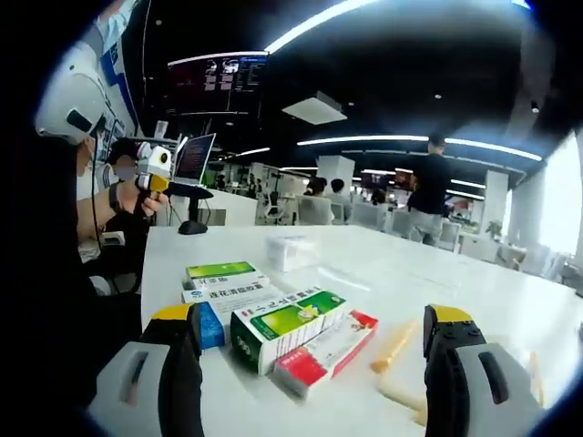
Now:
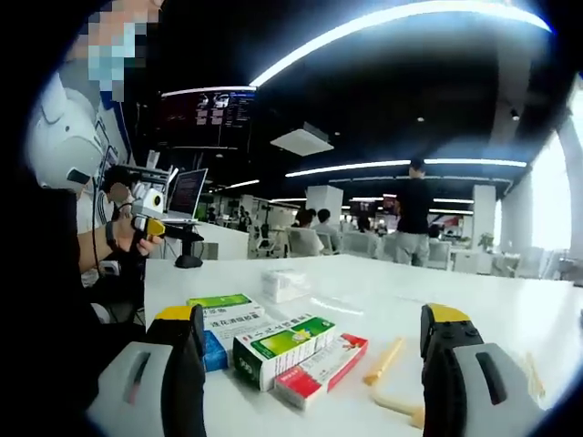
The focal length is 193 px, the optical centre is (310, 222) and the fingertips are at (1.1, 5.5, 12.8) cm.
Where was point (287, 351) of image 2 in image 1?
[291, 331]
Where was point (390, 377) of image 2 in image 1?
[400, 364]
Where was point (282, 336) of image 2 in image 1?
[287, 312]
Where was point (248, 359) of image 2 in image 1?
[246, 338]
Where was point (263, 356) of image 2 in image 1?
[264, 336]
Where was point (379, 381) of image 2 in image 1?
[388, 368]
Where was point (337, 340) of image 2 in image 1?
[346, 319]
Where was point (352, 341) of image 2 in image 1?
[361, 321]
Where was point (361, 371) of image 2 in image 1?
[369, 356]
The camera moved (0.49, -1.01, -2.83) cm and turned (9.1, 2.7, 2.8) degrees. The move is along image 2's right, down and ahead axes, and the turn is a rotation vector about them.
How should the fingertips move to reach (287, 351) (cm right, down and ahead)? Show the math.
In image 1: (291, 331)
Lens distortion: too large to triangulate
Depth by eye ≈ 15.7 cm
Right of the camera ≈ -2.3 cm
Down from the camera ≈ 12.7 cm
From the fingertips = (right, down, depth) - fingertips = (-2.3, 12.7, 15.7) - (1.1, 5.5, 12.8) = (-3.4, 7.2, 2.9) cm
Between the fingers? no
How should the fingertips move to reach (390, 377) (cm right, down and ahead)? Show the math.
In image 1: (400, 364)
Lens distortion: too large to triangulate
Depth by eye ≈ 15.8 cm
Right of the camera ≈ 9.3 cm
Down from the camera ≈ 18.3 cm
From the fingertips = (right, down, depth) - fingertips = (9.3, 18.3, 15.8) - (1.1, 5.5, 12.8) = (8.2, 12.8, 3.0) cm
Between the fingers? no
